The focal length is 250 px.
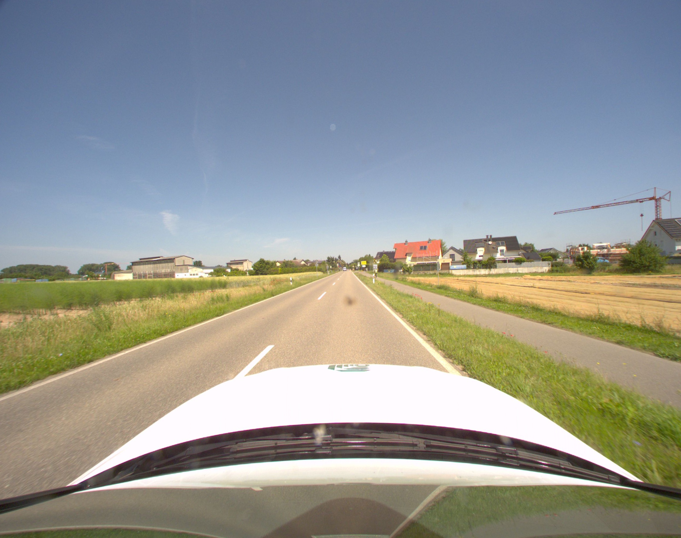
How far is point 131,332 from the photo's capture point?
663cm

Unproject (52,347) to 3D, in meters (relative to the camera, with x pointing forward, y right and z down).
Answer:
(5.52, -6.34, 1.72)

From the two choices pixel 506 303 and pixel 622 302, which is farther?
pixel 622 302

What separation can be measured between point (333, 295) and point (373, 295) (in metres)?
2.47

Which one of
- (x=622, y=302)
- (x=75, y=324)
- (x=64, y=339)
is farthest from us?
(x=622, y=302)

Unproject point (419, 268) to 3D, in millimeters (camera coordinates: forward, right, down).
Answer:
(72397, 21084, 329)

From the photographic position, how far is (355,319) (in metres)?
7.57

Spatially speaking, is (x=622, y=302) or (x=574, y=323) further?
(x=622, y=302)

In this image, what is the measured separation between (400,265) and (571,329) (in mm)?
66869

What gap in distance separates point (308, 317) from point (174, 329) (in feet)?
12.2

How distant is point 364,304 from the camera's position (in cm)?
1078

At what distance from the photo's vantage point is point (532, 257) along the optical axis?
66.7m

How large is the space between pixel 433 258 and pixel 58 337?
80.7 m

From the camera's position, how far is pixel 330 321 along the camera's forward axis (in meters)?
7.25

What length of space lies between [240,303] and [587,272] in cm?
6646

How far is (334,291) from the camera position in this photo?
1681 centimetres

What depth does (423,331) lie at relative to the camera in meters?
5.86

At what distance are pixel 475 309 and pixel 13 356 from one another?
13.8m

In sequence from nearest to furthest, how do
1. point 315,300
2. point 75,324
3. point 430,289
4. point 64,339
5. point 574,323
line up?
point 64,339 < point 75,324 < point 574,323 < point 315,300 < point 430,289

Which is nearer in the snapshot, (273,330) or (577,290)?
(273,330)

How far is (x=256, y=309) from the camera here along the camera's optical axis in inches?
418

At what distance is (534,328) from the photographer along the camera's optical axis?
25.1 ft

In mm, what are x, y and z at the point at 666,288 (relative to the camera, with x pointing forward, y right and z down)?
(21222, 26747, 1750)
